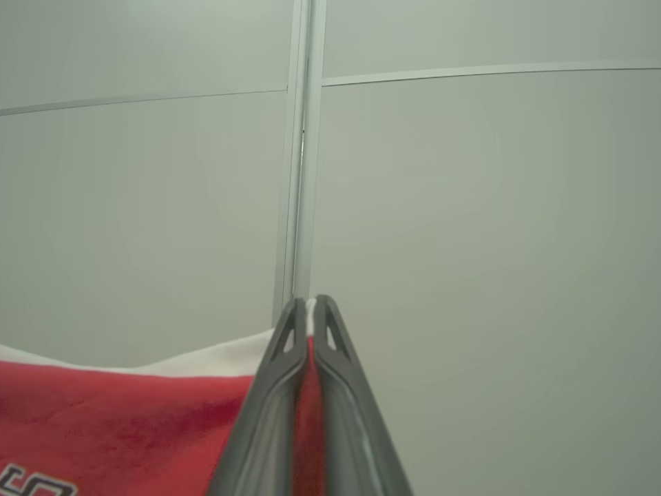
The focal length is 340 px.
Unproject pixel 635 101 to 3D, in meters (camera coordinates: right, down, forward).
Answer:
(0.561, -0.269, 0.668)

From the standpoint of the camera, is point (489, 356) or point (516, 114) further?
point (516, 114)

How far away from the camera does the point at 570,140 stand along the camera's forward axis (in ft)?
2.188

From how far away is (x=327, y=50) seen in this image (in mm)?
777

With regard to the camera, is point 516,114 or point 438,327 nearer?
point 438,327

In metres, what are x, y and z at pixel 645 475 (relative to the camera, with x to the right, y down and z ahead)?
(0.505, 0.363, 0.527)

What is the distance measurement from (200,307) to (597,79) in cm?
88.7

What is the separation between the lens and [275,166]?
2.397 ft

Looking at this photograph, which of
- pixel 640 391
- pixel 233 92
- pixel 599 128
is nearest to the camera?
pixel 640 391

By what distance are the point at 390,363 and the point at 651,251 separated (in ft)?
1.593

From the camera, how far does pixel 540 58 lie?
2.319 ft

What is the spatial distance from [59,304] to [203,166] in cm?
44.6

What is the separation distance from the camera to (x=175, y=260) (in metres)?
0.702

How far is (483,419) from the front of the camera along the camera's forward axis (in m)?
0.574

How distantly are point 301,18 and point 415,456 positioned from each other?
3.059ft

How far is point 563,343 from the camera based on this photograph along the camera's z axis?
1.936 ft

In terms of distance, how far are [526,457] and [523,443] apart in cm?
2.2

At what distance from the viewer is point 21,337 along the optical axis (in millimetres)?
690

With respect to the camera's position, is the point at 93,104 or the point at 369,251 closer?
the point at 369,251

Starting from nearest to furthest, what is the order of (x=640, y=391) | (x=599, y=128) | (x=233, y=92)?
(x=640, y=391) → (x=599, y=128) → (x=233, y=92)

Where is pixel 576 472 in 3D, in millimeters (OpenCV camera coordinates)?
(401, 364, 540)

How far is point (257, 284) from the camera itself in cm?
67.5

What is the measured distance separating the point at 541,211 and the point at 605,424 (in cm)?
37.1
